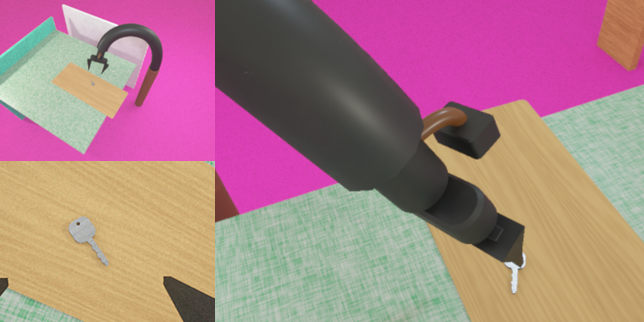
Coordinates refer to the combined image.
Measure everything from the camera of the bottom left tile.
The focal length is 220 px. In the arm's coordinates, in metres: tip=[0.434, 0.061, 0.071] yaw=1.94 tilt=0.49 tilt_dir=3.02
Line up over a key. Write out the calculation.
Key: pixel (86, 235)
Spot straight below the gripper: (71, 281)
Error right in the image ≈ 0.014 m
Error up in the image ≈ 0.044 m
Image right, in the arm's axes = (cos(yaw), sin(yaw)) = (cos(1.94), sin(1.94)) = (-0.361, 0.933)
Image up, in the arm's axes = (-sin(yaw), cos(yaw)) = (-0.933, -0.361)
Move = error right × image right + error up × image up = 0.014 × (-0.361, 0.933) + 0.044 × (-0.933, -0.361) = (-0.046, -0.003) m
New position = tip + move = (0.434, 0.061) + (-0.046, -0.003) = (0.388, 0.058) m
Distance to move = √((-0.046)² + (-0.003)²) = 0.046 m
Lined up before the move (within 0.02 m)? 0.046 ≥ 0.02, so no
